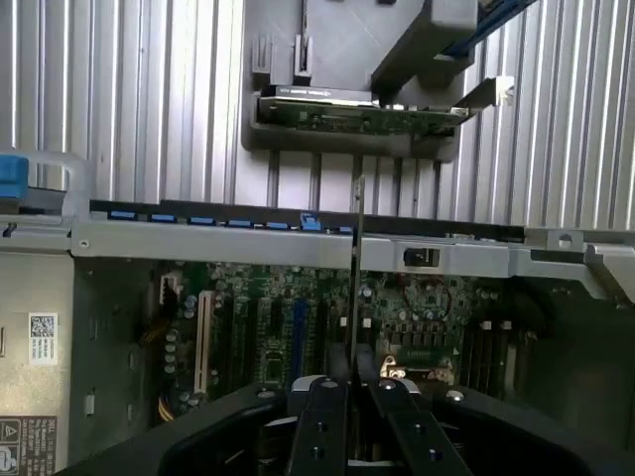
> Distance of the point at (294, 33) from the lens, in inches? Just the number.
13.7
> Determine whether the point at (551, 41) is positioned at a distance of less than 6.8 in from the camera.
nope
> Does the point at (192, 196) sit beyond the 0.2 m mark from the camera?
yep
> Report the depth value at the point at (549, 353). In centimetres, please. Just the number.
33.0
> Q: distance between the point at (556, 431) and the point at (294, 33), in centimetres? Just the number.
35.8
